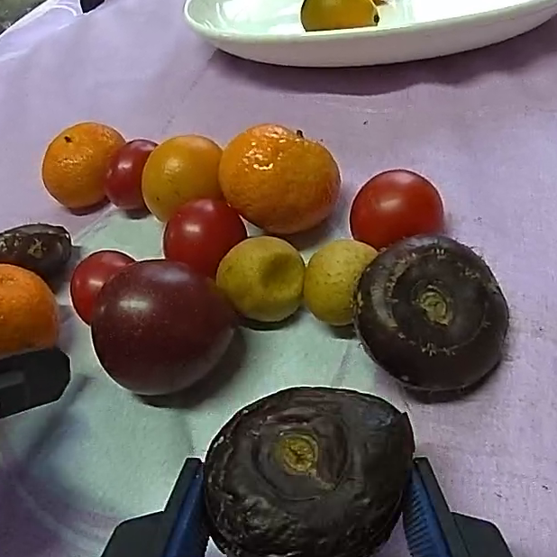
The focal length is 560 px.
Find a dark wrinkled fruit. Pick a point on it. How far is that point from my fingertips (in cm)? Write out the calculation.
Where the fingertips would meet: at (312, 486), depth ≈ 12.9 cm
Dark wrinkled fruit: at (311, 495), depth ≈ 10.6 cm
Ahead = object depth - fingertip depth = 10.6 - 12.9 = -2.3 cm
Right of the fingertips ≈ -0.1 cm
Down from the fingertips ≈ -0.5 cm
Total distance = √(ahead² + right² + down²) = √((-2.3)² + (-0.1)² + (-0.5)²) = 2.4 cm
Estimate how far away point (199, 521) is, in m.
0.105
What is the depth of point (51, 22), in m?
0.505
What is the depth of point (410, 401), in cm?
15.0
